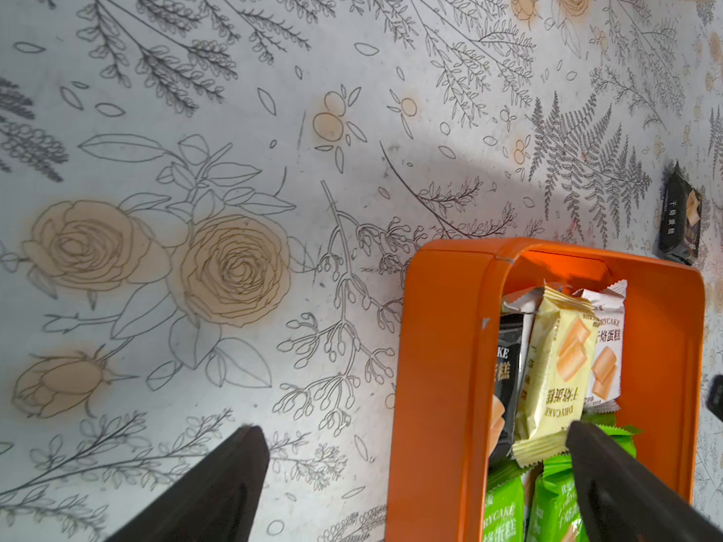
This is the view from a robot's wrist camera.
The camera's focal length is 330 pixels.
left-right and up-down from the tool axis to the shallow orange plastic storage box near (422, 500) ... 0.005 metres to the right / 0.061 metres down.
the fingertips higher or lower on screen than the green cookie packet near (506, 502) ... Higher.
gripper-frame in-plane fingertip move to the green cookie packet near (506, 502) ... 0.047 metres to the right / 0.084 metres down.
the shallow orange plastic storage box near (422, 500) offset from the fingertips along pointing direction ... 0.016 metres.
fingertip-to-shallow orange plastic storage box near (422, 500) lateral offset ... 0.005 metres to the right.
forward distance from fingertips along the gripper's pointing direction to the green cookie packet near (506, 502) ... 0.027 metres.
